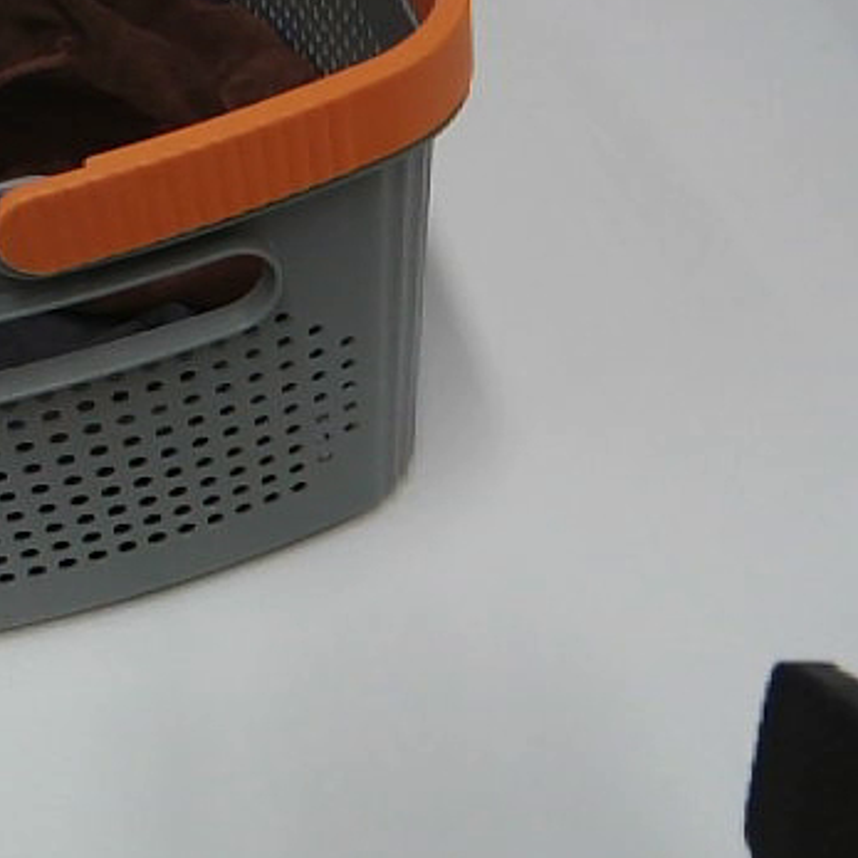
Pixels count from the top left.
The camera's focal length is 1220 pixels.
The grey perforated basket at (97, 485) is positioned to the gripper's left.
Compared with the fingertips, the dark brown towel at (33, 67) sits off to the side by 8 centimetres to the left.
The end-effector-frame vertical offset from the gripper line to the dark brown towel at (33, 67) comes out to 4 centimetres up.
